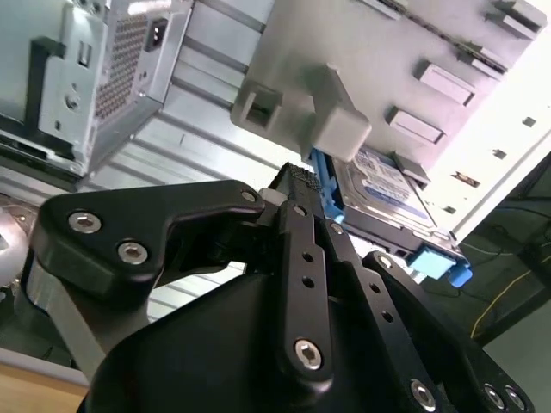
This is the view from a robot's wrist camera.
What's the depth of the disk at pixel [384, 184] in this frame?
a) 0.28 meters
b) 0.49 meters
=> a) 0.28 meters
What distance separates the point at [20, 368] from the disk at pixel [384, 184]?
a) 1.03 meters
b) 0.71 meters
=> a) 1.03 meters
Which object lies further away from the lens, the point at [20, 368] or the point at [275, 329]?
a) the point at [275, 329]
b) the point at [20, 368]
=> b) the point at [20, 368]
Which of the two, the point at [33, 396] or the point at [163, 75], is further from the camera?
a) the point at [163, 75]
b) the point at [33, 396]
=> b) the point at [33, 396]
Of the point at [247, 341] and the point at [312, 103], which is a longer way from the camera?
a) the point at [312, 103]
b) the point at [247, 341]
=> a) the point at [312, 103]
Depth to the point at [266, 91], please.
a) 0.57 meters
b) 0.32 meters
c) 0.18 meters
=> b) 0.32 meters
Could you tell me how far apart the point at [266, 91] and the point at [312, 103] really are?
a) 0.05 meters
b) 0.10 meters
c) 0.23 meters
d) 0.49 meters
=> a) 0.05 meters
